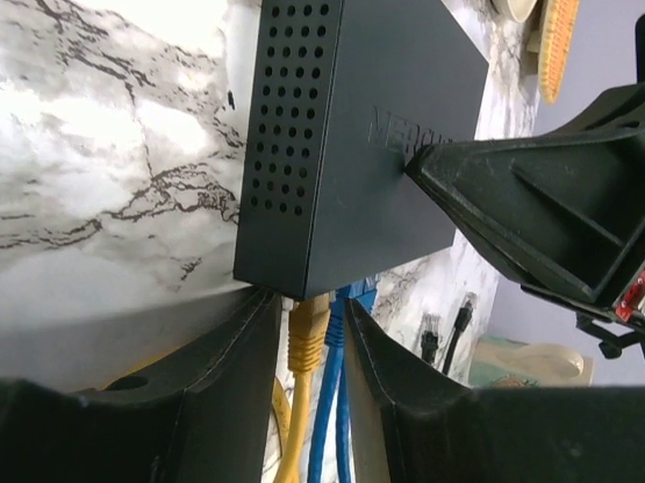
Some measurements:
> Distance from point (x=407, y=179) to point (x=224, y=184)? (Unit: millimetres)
76 millimetres
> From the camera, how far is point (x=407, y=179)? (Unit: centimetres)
17.2 centimetres
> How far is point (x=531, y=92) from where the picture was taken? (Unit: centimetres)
55.8 centimetres
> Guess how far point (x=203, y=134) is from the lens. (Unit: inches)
4.4 inches
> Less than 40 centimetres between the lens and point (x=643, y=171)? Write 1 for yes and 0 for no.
1
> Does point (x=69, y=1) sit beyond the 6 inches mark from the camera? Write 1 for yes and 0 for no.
0
